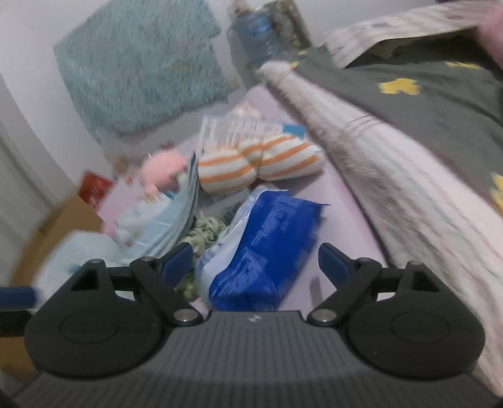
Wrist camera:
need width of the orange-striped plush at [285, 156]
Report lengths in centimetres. Approx. 4.0 centimetres
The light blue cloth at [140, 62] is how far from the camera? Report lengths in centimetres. Approx. 144.5 centimetres
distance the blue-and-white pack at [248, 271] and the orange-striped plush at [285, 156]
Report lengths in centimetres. Approx. 11.5 centimetres
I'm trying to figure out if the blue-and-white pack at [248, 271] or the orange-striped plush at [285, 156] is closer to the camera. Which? The blue-and-white pack
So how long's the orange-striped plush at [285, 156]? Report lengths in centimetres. Approx. 12.4 centimetres
